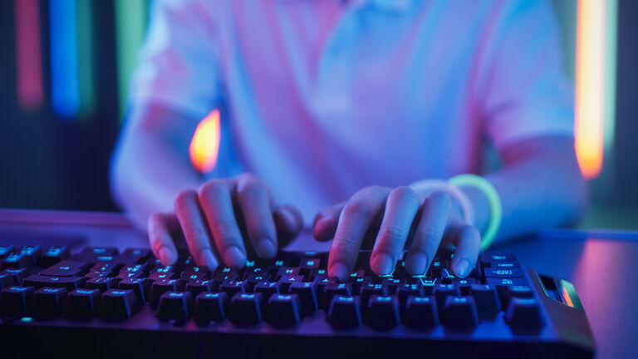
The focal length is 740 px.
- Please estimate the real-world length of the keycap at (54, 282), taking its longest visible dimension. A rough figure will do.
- 35 mm.
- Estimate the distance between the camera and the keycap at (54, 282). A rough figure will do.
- 418 mm.
